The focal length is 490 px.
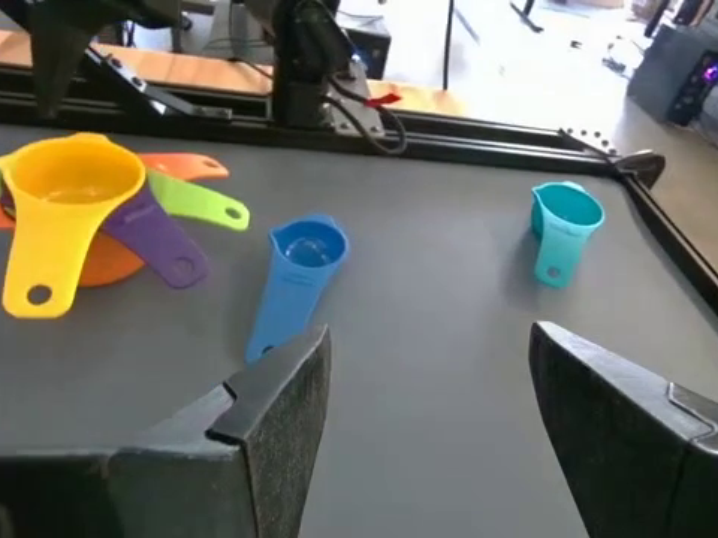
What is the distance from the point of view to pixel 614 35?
372.7cm

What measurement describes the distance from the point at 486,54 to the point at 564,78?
549mm

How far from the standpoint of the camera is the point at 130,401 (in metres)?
0.277

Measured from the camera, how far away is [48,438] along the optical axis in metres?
0.257

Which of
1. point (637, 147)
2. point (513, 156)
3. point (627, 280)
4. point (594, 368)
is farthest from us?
point (637, 147)

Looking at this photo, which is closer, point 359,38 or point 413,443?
point 413,443

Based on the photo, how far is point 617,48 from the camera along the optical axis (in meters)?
3.523

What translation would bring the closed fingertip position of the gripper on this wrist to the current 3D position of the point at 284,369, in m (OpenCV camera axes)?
(-0.031, -0.001, -0.026)

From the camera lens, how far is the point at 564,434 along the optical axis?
0.289ft

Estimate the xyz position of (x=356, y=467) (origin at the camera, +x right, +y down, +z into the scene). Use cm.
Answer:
(-0.1, 10.8, 26.9)

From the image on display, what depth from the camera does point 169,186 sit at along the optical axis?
32.6cm

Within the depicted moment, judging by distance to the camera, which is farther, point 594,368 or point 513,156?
point 513,156

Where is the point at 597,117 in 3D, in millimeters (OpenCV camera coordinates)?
(1420, -905, 2794)

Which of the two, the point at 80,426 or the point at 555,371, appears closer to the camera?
the point at 555,371

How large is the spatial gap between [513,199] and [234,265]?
28.5cm

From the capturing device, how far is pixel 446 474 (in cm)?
27.2

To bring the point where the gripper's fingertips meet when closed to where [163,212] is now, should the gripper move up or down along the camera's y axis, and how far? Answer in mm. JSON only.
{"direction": "up", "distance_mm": 51}

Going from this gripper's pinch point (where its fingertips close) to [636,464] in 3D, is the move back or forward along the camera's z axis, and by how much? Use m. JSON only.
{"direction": "back", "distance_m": 0.042}

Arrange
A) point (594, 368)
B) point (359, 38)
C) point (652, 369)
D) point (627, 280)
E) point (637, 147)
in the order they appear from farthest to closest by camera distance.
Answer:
point (637, 147)
point (359, 38)
point (627, 280)
point (652, 369)
point (594, 368)

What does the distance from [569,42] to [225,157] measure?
13.474ft

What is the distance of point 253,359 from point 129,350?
72 millimetres

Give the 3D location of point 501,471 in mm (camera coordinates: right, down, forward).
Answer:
(83, 117, 278)

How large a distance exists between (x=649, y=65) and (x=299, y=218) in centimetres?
347.1

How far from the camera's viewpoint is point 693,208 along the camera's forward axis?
221.3cm

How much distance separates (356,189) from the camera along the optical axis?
1.497 ft

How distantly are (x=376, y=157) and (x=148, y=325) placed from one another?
11.07 inches

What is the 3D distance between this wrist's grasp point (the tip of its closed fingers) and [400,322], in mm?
241
